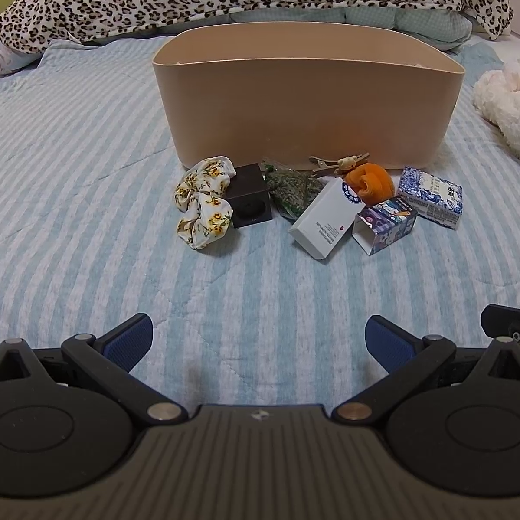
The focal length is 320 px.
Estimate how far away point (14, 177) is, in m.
0.317
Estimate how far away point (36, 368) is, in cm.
6.5
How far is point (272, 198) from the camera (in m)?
0.260
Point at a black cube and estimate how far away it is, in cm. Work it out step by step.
Location: (246, 201)
Opposite edges: (238, 167), (255, 223)
Apparent span = √((255 − 238)² + (223 − 167)²) = 59 px
Actual span ≈ 4.9 cm
Distance from the camera = focal length × actual span ÷ apparent span = 320 × 4.9 ÷ 59 = 26.6 cm
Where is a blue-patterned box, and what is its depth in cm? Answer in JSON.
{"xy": [431, 197], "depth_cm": 25.5}
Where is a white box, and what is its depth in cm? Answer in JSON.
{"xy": [325, 220], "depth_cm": 23.3}
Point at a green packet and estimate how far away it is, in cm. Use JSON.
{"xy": [290, 188], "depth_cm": 25.0}
